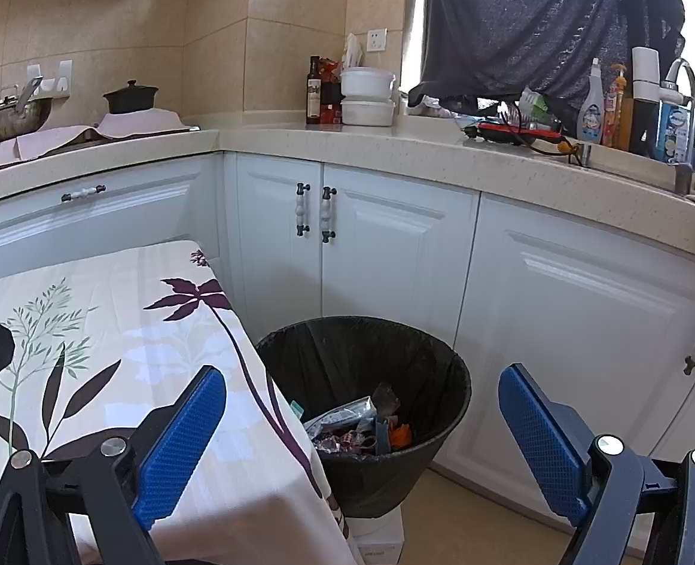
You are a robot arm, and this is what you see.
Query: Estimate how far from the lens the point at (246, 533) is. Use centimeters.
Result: Looks like 19.9 cm.
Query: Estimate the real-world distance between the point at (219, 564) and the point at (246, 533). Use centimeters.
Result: About 3.7 cm apart.
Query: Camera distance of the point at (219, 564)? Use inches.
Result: Roughly 7.5 in from the viewpoint.
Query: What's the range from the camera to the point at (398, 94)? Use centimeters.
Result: It's roughly 112.3 cm from the lens.
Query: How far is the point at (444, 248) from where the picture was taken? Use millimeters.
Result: Roughly 608 mm from the viewpoint.
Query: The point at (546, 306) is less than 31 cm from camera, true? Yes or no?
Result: No
